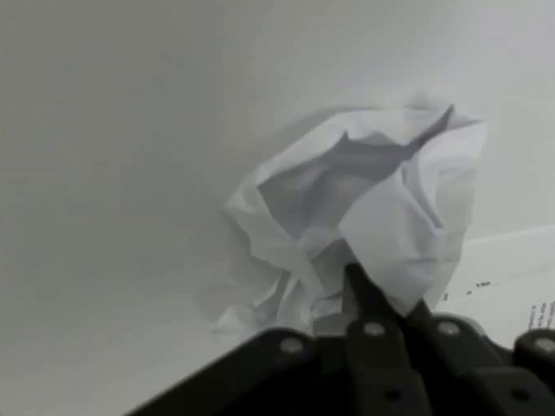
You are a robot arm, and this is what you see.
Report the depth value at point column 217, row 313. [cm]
About 20.3 centimeters from the camera.
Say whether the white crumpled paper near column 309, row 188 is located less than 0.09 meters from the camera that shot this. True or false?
false
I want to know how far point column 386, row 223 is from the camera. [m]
The depth is 0.152 meters.
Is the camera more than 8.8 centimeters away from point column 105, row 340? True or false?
true
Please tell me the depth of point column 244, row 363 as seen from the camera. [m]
Maybe 0.112 meters.
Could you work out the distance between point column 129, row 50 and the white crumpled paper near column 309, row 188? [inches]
Roughly 2.4 inches.
